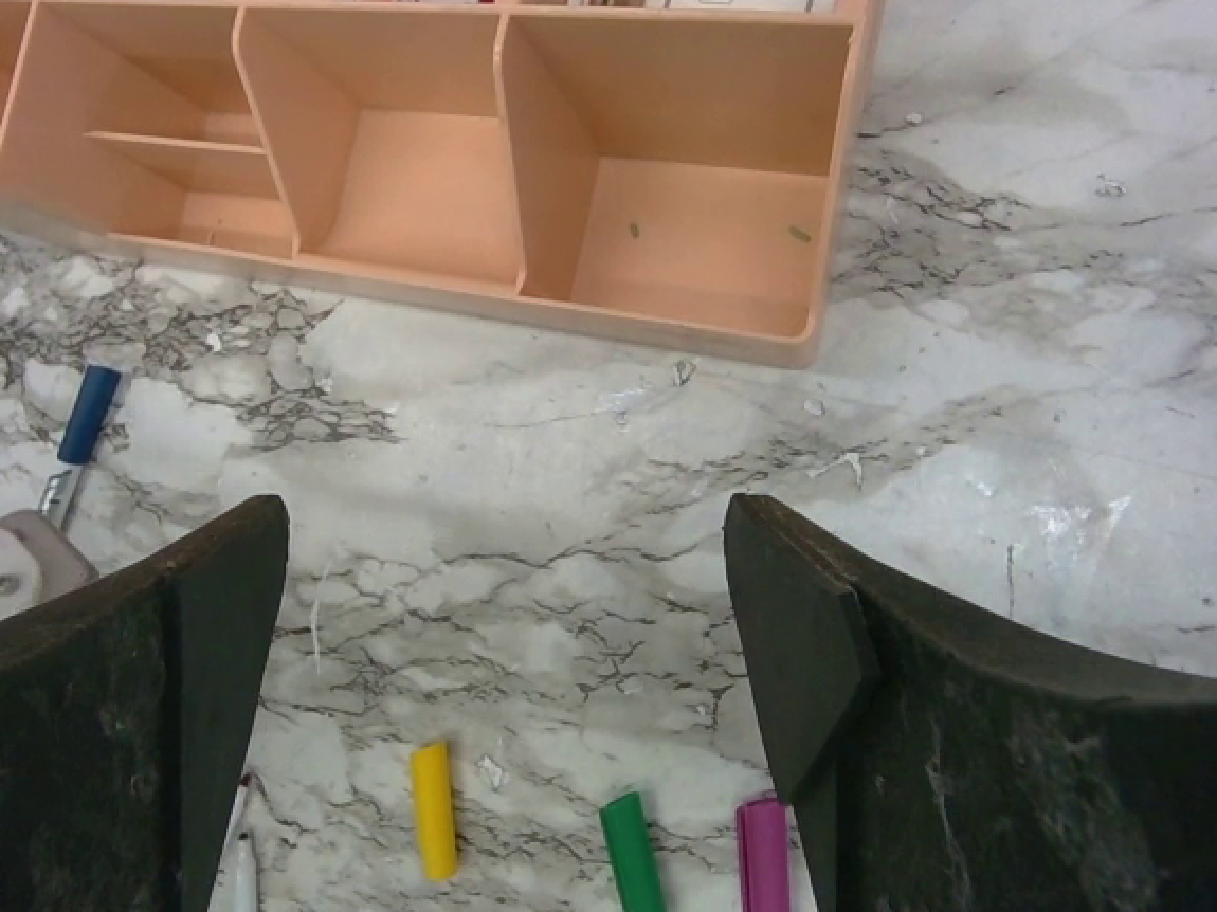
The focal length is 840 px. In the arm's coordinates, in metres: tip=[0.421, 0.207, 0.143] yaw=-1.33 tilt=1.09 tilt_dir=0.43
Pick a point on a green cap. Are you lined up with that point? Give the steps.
Green cap: pixel (629, 849)
Going straight down, the gripper lands at: (645, 530)
Error right in the image ≈ -0.007 m
Error up in the image ≈ -0.094 m
Image right, in the arm's axes = (cos(yaw), sin(yaw)) = (cos(-1.33), sin(-1.33)) = (0.238, -0.971)
Image up, in the arm's axes = (-sin(yaw), cos(yaw)) = (0.971, 0.238)
Move = error right · image right + error up · image up = -0.007 · (0.238, -0.971) + (-0.094) · (0.971, 0.238) = (-0.093, -0.016) m
Target = tip + move = (0.421, 0.207) + (-0.093, -0.016) = (0.328, 0.191) m
Distance to move = √((-0.093)² + (-0.016)²) = 0.094 m
Lined up (within 0.02 m)? 0.094 ≥ 0.02, so no
